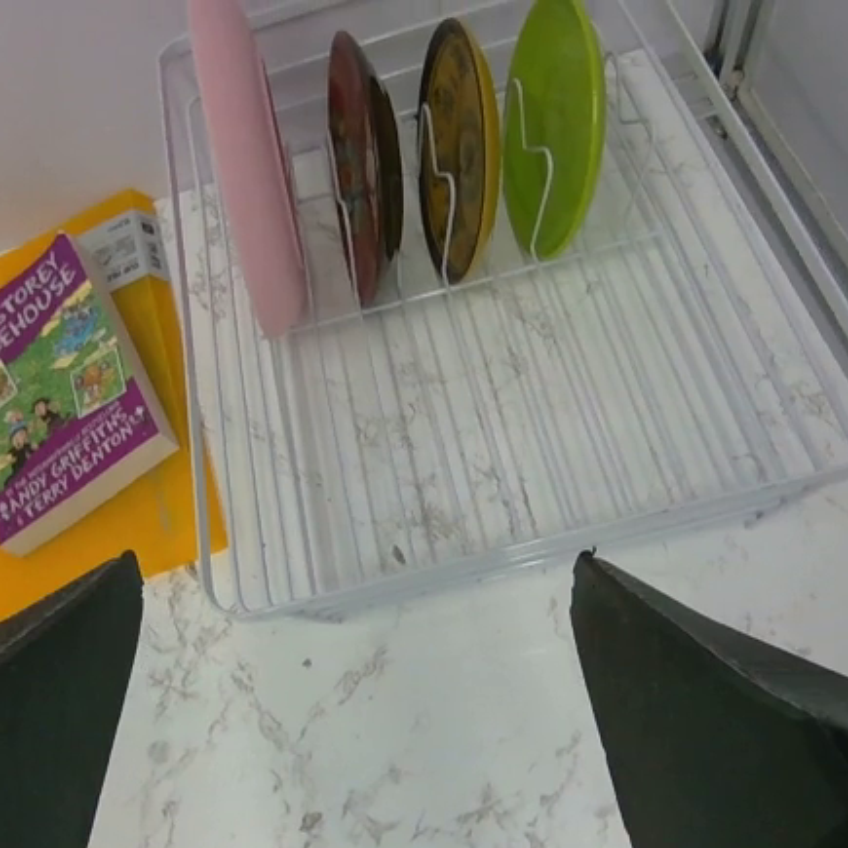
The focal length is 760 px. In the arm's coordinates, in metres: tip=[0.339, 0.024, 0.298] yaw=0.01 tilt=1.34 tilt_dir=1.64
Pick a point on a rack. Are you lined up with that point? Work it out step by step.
Rack: pixel (562, 429)
Spot straight below the gripper: (475, 748)
Gap right in the image ≈ 0.065 m
Gap up in the image ≈ 0.179 m
Image right, in the arm's axes = (cos(yaw), sin(yaw)) = (cos(0.01), sin(0.01)) = (1.000, 0.010)
Image up, in the arm's axes = (-sin(yaw), cos(yaw)) = (-0.010, 1.000)
Move = gap right × image right + gap up × image up = 0.065 × (1.000, 0.010) + 0.179 × (-0.010, 1.000) = (0.063, 0.180) m
Target = tip + move = (0.339, 0.024) + (0.063, 0.180) = (0.402, 0.204) m
Length of the move = √(0.063² + 0.180²) = 0.191 m
Lined up (within 0.02 m)? 0.191 ≥ 0.02, so no
